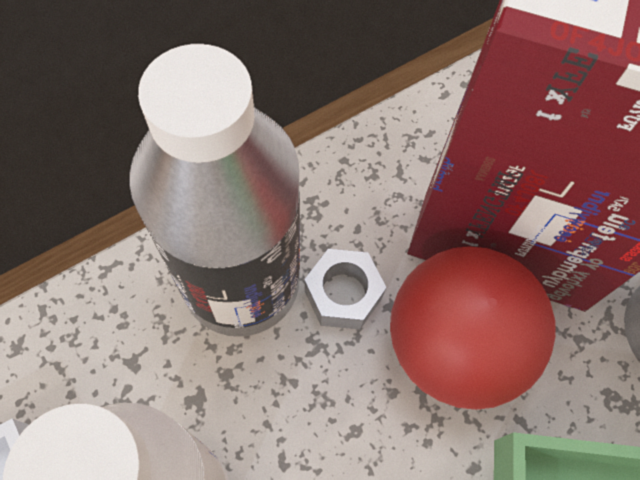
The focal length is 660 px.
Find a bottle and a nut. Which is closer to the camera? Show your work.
Bottle: at (218, 191), depth ≈ 19.4 cm
Nut: at (354, 269), depth ≈ 30.8 cm
Compare the depths: 19.4 < 30.8
Closer to the camera: bottle
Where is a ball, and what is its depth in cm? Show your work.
Pixel: (472, 328)
Endpoints: (394, 301), (551, 354)
Span in the image = sqrt((551 - 394)^2 + (354 - 301)^2) = 166 px
Actual span ≈ 6.4 cm
Distance from the camera = focal length * actual span / span in the image = 660 * 6.4 / 166 = 25.4 cm
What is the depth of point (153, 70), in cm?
17.9
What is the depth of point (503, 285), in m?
0.248
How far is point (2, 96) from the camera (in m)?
0.677
